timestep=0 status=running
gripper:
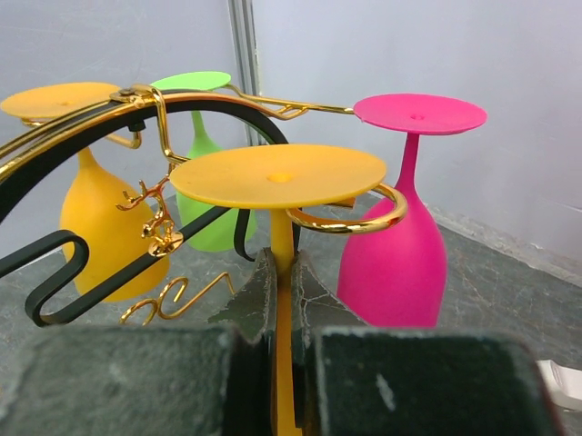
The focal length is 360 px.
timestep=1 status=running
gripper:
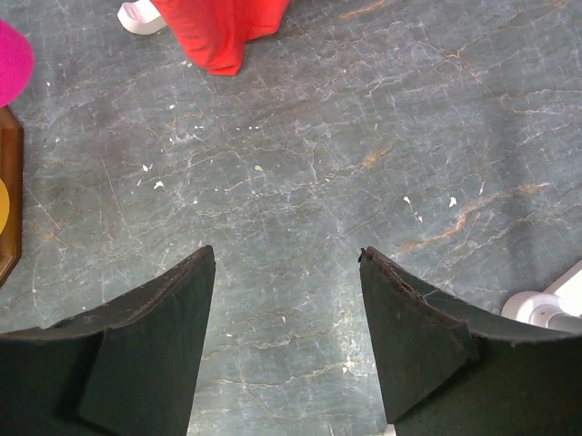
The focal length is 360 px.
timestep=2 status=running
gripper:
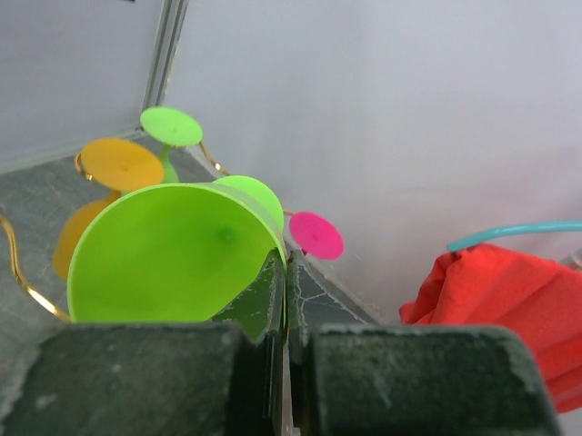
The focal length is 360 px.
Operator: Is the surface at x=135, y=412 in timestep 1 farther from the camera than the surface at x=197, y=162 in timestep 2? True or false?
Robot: False.
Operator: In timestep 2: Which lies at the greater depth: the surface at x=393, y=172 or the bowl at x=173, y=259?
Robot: surface at x=393, y=172
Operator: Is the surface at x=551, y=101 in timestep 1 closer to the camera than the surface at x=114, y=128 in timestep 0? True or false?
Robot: False.
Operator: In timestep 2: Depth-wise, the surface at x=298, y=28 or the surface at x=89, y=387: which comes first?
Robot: surface at x=89, y=387
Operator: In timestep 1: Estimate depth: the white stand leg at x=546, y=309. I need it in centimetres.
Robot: 32.0
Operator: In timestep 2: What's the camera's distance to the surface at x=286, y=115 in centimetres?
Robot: 67.5
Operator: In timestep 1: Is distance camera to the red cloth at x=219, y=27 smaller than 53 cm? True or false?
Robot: True.
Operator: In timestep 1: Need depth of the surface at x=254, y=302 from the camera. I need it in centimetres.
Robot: 37.0
